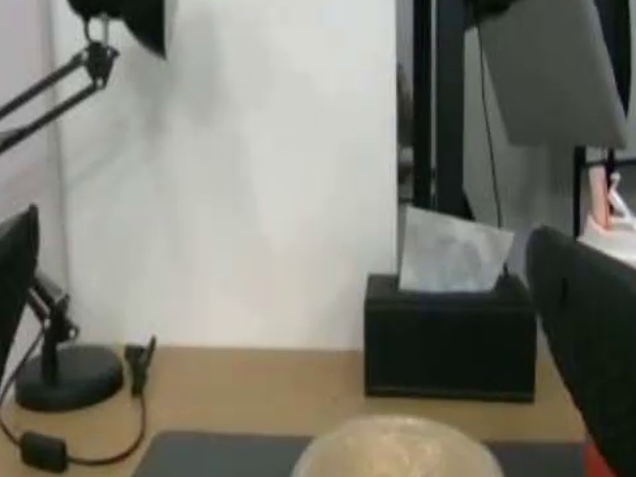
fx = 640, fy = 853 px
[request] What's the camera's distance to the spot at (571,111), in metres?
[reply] I'd say 2.016 metres.
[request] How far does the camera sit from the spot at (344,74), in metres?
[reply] Around 0.932 metres.
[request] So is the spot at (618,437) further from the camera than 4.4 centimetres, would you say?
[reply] Yes.
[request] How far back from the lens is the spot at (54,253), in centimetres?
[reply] Roughly 97.5 centimetres from the viewpoint.
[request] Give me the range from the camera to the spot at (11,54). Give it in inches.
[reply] Somewhere near 37.3 inches.
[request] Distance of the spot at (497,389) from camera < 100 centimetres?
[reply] Yes.
